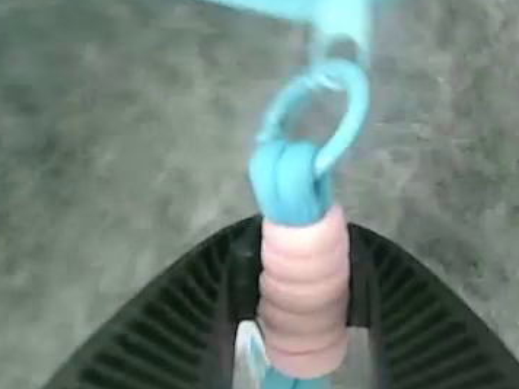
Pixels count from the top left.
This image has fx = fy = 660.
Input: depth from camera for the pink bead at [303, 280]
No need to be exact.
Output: roughly 0.12 m
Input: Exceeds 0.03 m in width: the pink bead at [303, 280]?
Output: no
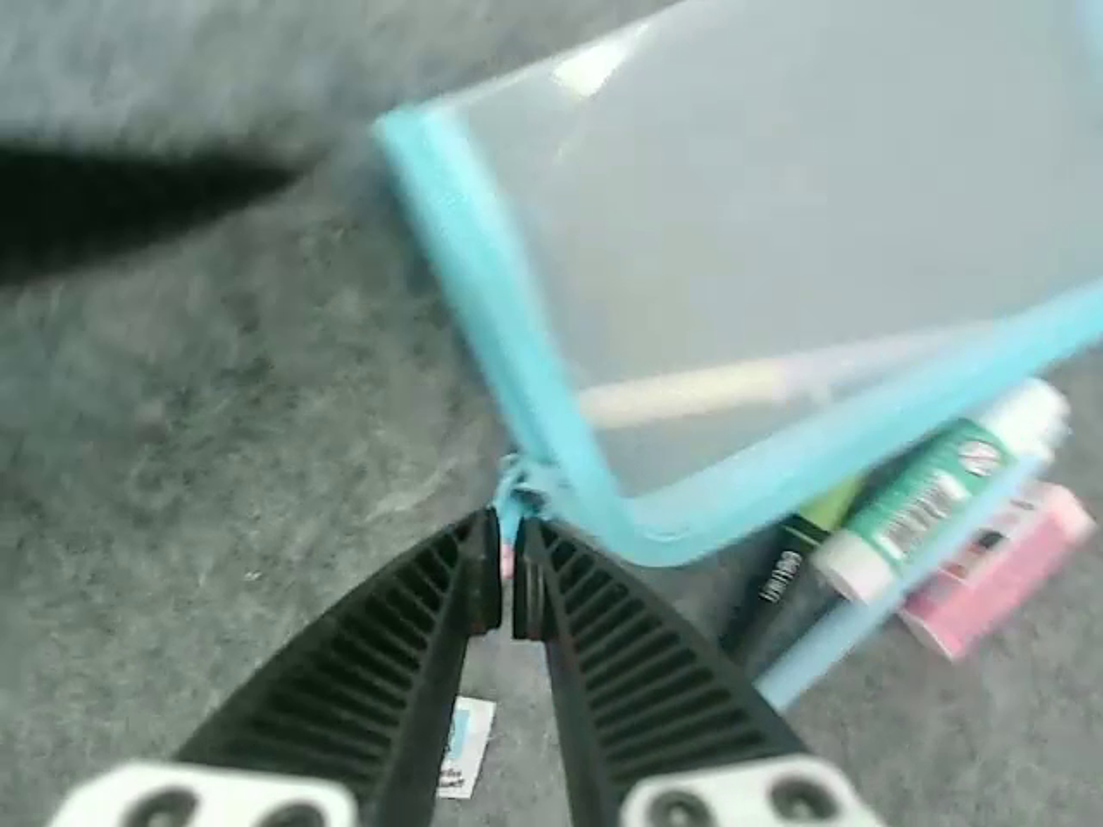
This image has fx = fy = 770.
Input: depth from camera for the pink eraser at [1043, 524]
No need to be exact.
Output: roughly 0.23 m
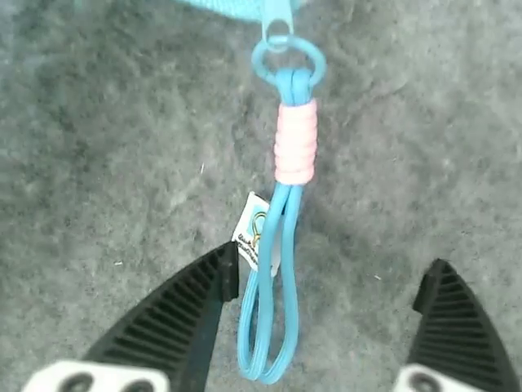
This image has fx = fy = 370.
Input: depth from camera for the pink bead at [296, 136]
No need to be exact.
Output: roughly 0.13 m
